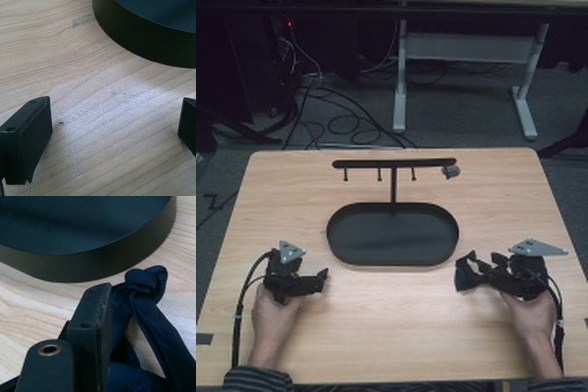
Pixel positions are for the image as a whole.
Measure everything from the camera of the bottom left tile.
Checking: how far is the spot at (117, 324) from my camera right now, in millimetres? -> 152 mm
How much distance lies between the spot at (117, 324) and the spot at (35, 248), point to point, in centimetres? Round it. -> 11 cm
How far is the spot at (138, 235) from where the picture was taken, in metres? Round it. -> 0.17 m
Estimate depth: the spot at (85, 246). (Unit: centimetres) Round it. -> 21 cm
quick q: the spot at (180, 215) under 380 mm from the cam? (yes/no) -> Yes
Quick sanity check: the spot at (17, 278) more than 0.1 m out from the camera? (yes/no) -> Yes
